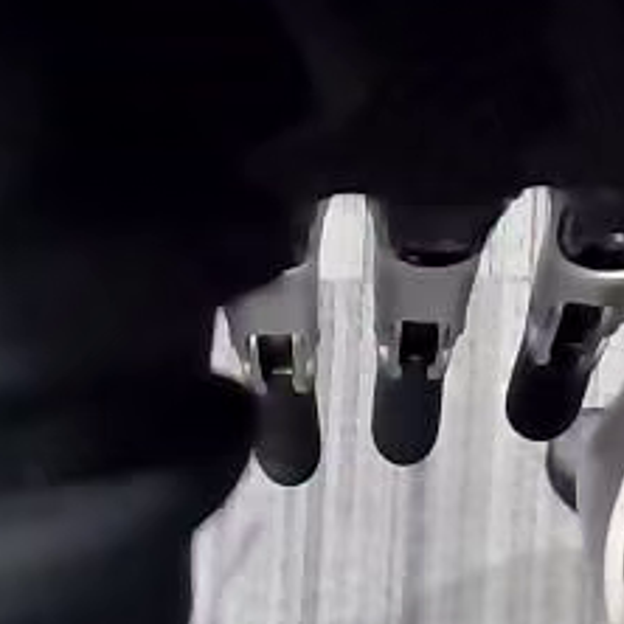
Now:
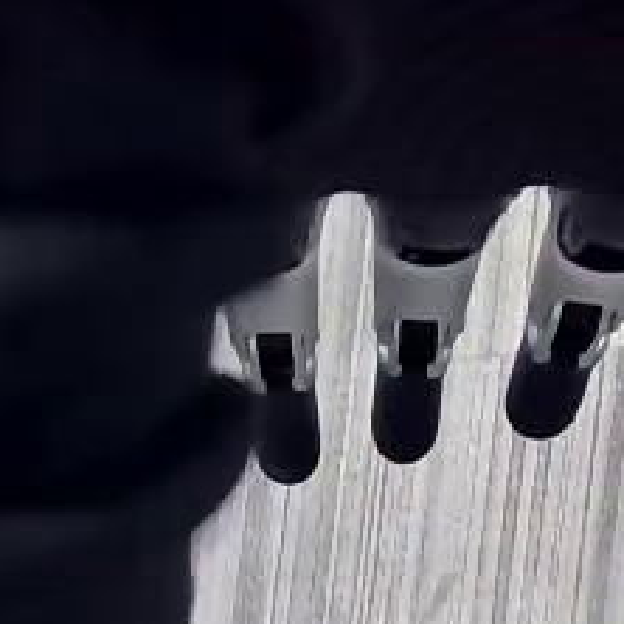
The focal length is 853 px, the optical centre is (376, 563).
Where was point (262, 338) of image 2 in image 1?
on the gripper
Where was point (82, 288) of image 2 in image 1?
on the gripper
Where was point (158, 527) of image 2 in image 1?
on the gripper
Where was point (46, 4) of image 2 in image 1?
on the gripper
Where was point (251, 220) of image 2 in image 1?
on the gripper
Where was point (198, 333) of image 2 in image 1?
on the gripper
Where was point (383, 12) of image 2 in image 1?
on the gripper
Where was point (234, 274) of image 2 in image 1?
on the gripper
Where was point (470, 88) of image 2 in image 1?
on the gripper
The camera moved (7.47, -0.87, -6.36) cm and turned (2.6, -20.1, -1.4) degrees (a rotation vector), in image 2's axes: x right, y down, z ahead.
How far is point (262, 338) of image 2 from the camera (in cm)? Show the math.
Same point in image 1: it moves with the camera, so can't triangulate
Depth ≈ 14.7 cm
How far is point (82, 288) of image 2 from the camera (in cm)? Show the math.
Same point in image 1: it moves with the camera, so can't triangulate
Depth ≈ 5.0 cm
